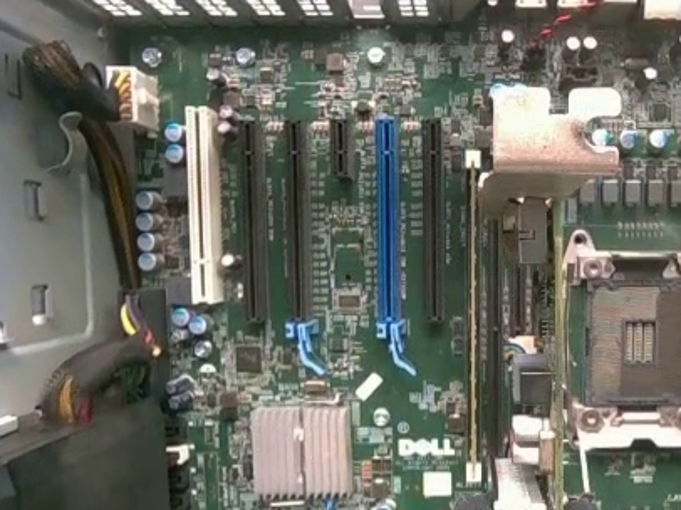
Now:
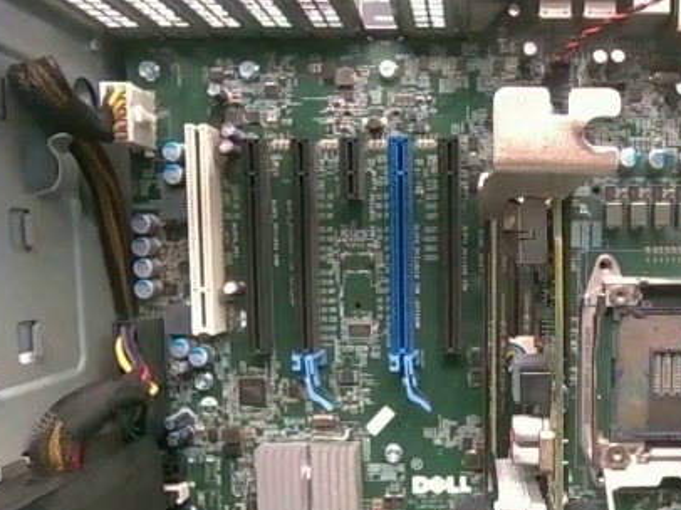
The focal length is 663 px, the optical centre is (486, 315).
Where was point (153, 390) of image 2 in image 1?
[156, 352]
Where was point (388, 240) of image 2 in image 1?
[376, 216]
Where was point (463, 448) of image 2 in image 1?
[447, 413]
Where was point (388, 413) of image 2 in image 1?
[376, 379]
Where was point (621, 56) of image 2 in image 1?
[593, 43]
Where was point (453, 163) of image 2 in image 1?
[436, 143]
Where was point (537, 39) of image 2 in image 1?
[514, 27]
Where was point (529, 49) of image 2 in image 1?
[507, 37]
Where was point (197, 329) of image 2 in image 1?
[196, 299]
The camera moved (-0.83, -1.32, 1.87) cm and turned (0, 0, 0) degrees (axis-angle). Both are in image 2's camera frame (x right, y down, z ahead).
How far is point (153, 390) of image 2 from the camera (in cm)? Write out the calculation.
Match in image 1: (156, 352)
Lens distortion: small
With the camera's turn undone = (156, 352) rotated by (0, 0, 0) degrees = (156, 352)
Parallax in y = 352 - 390 = -38 px
Pixels from centre = 352 - 315 = 37 px
Depth = (focal length * move down - pixels from centre * move ahead) / parallax = (663 * (-1.32) - 37 * 1.87) / (-38) = (-875.16 - 69.19) / (-38) = -944.35 / (-38) = 24.9 cm
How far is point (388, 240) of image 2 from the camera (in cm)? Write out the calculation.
Match in image 1: (376, 216)
Lens distortion: small
With the camera's turn undone = (376, 216) rotated by (0, 0, 0) degrees = (376, 216)
Parallax in y = 216 - 240 = -24 px
Pixels from centre = 216 - 315 = -99 px
Depth = (focal length * move down - pixels from centre * move ahead) / parallax = (663 * (-1.32) - (-99) * 1.87) / (-24) = (-875.16 - (-185.13)) / (-24) = -690.03 / (-24) = 28.8 cm
